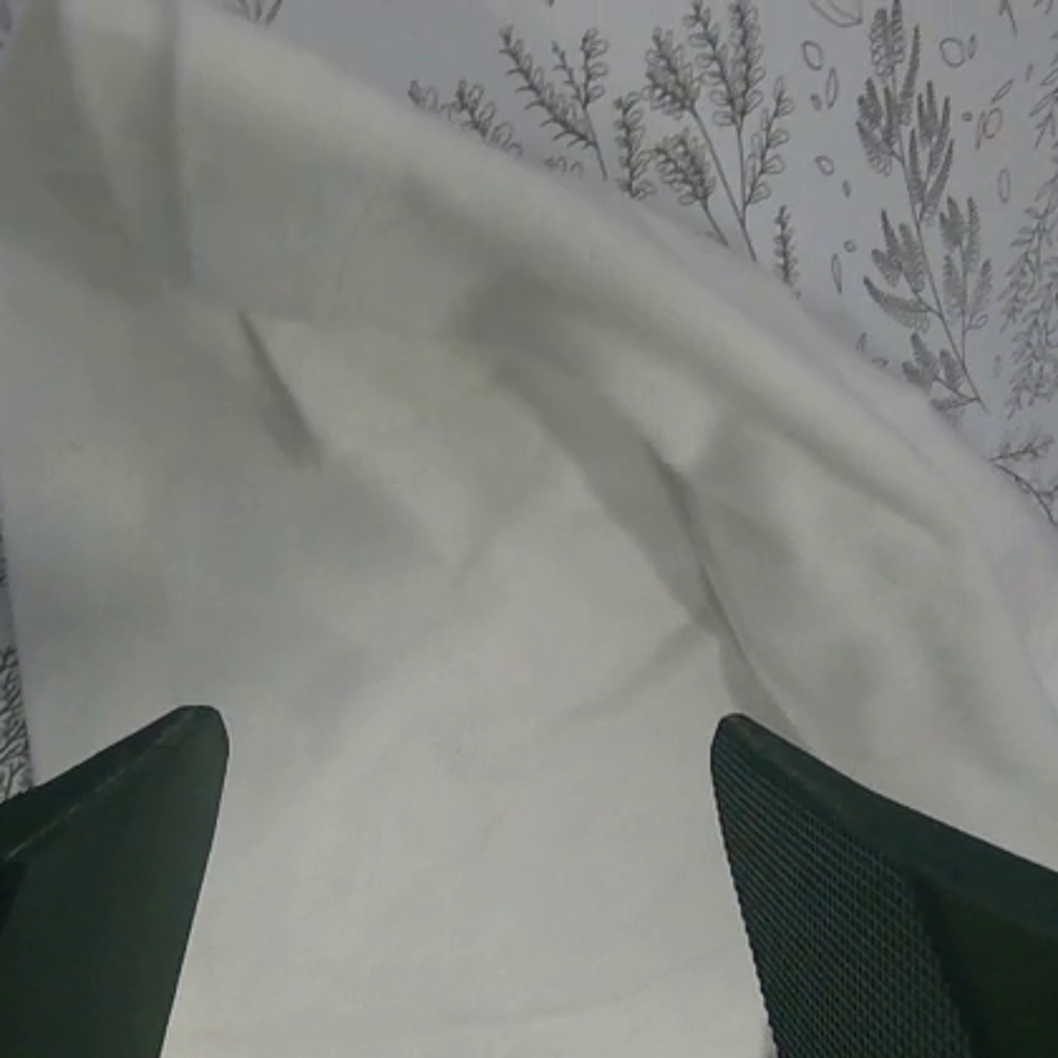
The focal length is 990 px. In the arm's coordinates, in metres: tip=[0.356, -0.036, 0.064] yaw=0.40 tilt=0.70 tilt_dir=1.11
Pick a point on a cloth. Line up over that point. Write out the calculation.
Cloth: at (464, 479)
Going straight down, the gripper lands at: (325, 616)
Offset right in the picture ≈ 0.030 m
Offset up in the picture ≈ 0.022 m
Picture right, in the arm's axes = (cos(yaw), sin(yaw)) = (cos(0.40), sin(0.40)) = (0.921, 0.389)
Picture up, in the arm's axes = (-sin(yaw), cos(yaw)) = (-0.389, 0.921)
Move = offset right · picture right + offset up · picture up = 0.030 · (0.921, 0.389) + 0.022 · (-0.389, 0.921) = (0.019, 0.032) m
New position = tip + move = (0.356, -0.036) + (0.019, 0.032) = (0.375, -0.004) m
Distance to move = √(0.019² + 0.032²) = 0.037 m
Lined up already (within 0.02 m)? 0.037 ≥ 0.02, so no
